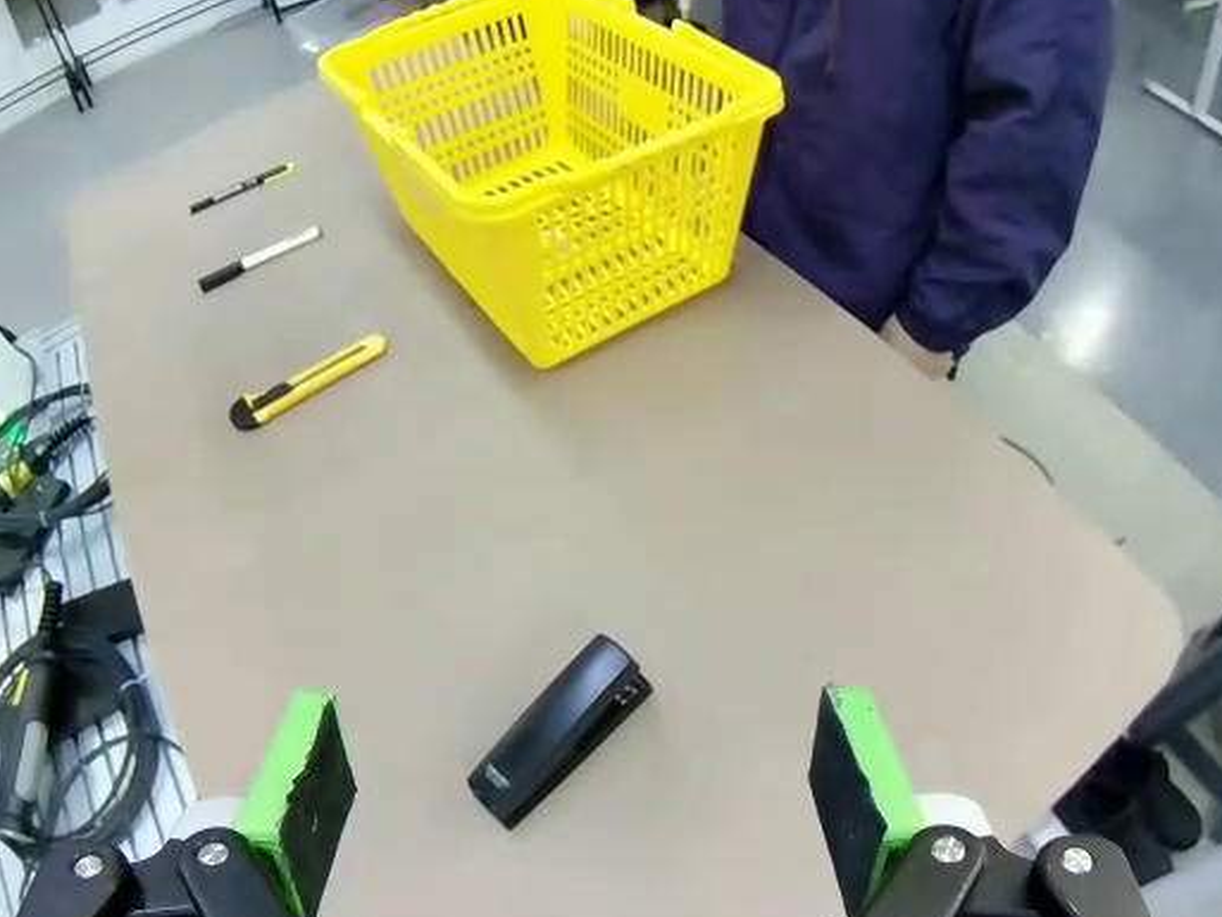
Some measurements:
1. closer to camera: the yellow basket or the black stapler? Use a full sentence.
In the comparison between the yellow basket and the black stapler, the closer to the camera is the black stapler.
